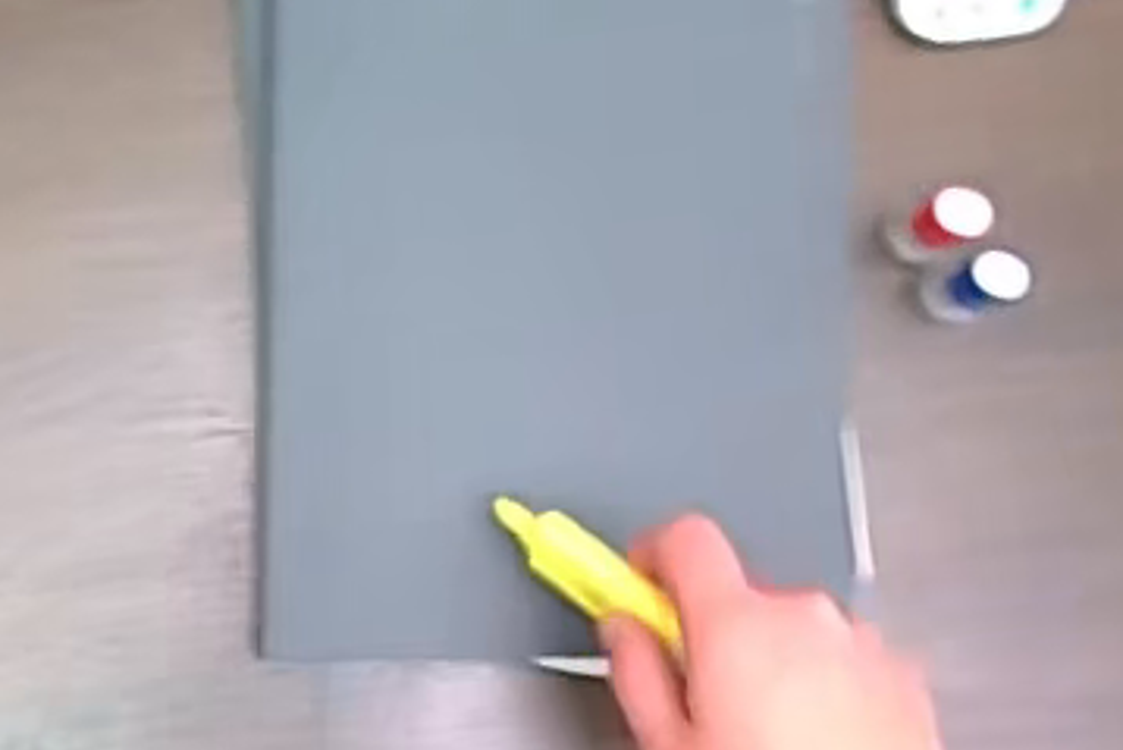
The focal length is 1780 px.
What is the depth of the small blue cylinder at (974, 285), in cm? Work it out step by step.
Endpoints: (919, 306), (1029, 265)
Physical size ≈ 4.6 cm
Apparent size = sqrt((1029 - 919)^2 + (306 - 265)^2) = 117 px
Distance from the camera = focal length * physical size / apparent size = 1780 * 4.6 / 117 = 70.0 cm
